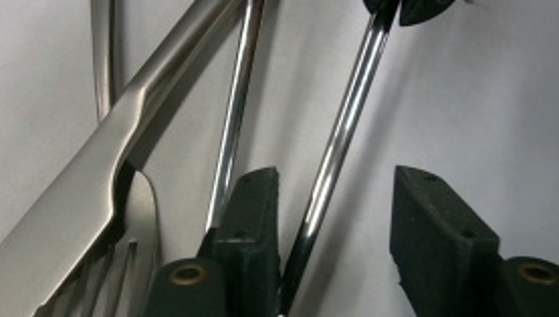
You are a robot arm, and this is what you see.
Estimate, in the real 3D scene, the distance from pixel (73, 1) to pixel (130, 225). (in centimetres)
8.6 cm
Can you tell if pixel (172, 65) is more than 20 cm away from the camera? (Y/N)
N
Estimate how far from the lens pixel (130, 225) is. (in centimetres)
12.4 cm.
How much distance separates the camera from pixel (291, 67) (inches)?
I'd estimate 5.8 in.
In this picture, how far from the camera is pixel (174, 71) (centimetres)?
Pixel (174, 71) sits about 14.2 cm away.
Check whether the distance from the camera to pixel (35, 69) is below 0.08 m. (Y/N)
N
